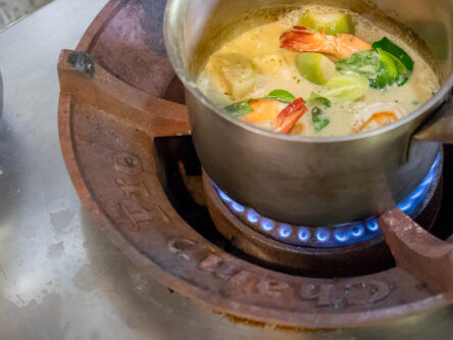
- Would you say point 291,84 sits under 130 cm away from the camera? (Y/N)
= Y
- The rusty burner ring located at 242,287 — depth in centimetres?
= 52.0
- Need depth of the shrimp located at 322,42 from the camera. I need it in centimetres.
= 63.1
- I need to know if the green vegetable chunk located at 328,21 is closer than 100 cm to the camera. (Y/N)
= Y
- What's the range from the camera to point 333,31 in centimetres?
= 64.1
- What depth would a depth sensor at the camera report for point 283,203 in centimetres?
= 53.7
